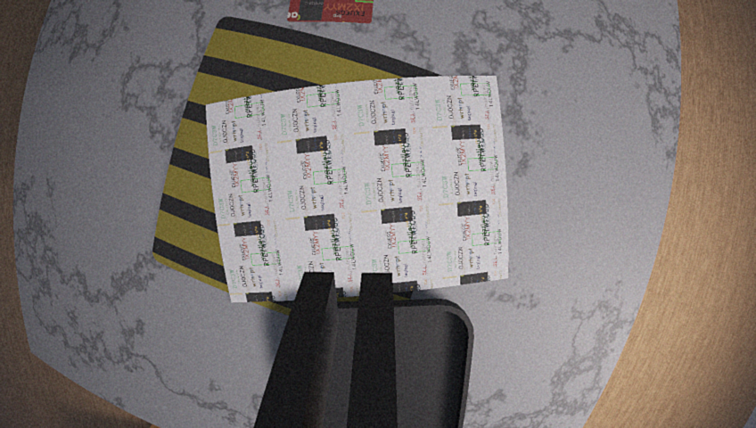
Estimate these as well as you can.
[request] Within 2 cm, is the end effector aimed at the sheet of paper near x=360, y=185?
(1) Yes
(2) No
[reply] (2)
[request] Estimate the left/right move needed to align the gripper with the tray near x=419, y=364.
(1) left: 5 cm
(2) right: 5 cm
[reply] (2)
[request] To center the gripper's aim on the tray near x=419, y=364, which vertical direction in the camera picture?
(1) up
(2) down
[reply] (2)
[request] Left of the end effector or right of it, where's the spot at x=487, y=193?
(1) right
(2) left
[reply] (1)
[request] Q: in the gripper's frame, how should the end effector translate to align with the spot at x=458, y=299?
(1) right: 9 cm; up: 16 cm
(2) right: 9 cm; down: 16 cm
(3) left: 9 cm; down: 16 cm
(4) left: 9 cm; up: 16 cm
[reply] (2)
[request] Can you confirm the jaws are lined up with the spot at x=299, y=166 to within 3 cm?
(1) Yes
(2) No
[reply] (2)
